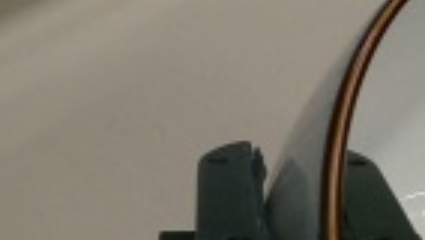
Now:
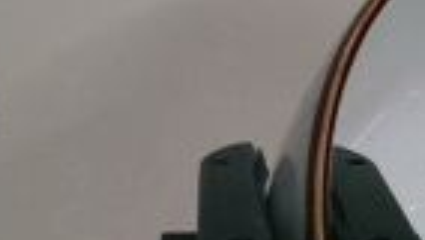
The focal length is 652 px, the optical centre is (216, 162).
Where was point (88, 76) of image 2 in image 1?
[8, 228]
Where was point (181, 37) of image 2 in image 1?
[96, 184]
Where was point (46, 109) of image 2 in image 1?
out of view
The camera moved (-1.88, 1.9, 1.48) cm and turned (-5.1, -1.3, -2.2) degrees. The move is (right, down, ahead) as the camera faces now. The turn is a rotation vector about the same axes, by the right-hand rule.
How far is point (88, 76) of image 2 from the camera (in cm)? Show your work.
Same point in image 1: (8, 228)
Lens distortion: small
With the camera's turn undone = (8, 228) rotated by (5.1, 1.3, 2.2) degrees = (24, 162)
Parallax in y = 162 − 76 = 86 px
Pixels from centre = 162 − 162 = 0 px
Depth = (focal length × move down − pixels from centre × move ahead) / parallax = (652 × 1.9 − 0 × 1.48) / 86 = (1238.8 − 0) / 86 = 1238.8 / 86 = 14.4 cm
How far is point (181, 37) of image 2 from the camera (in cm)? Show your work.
Same point in image 1: (96, 184)
Lens distortion: small
With the camera's turn undone = (96, 184) rotated by (5.1, 1.3, 2.2) degrees = (111, 122)
Parallax in y = 122 − 37 = 85 px
Pixels from centre = 122 − 162 = -40 px
Depth = (focal length × move down − pixels from centre × move ahead) / parallax = (652 × 1.9 − (-40) × 1.48) / 85 = (1238.8 − (-59.2)) / 85 = 1298 / 85 = 15.3 cm
